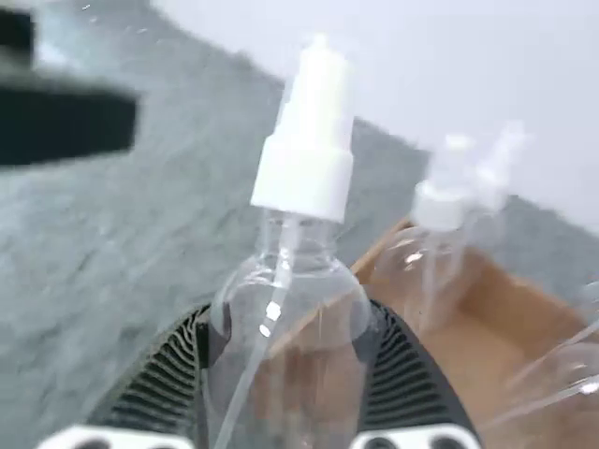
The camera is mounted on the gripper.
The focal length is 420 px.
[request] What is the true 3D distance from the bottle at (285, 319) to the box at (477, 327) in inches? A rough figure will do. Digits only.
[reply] 10
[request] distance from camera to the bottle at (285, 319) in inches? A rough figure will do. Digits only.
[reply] 4
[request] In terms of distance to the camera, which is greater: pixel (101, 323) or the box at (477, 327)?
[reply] box at (477, 327)
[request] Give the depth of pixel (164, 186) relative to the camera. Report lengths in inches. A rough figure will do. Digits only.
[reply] 14
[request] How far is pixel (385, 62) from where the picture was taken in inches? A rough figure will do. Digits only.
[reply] 18
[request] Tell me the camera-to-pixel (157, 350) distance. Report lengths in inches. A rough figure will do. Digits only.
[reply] 4
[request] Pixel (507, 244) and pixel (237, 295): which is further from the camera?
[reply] pixel (507, 244)
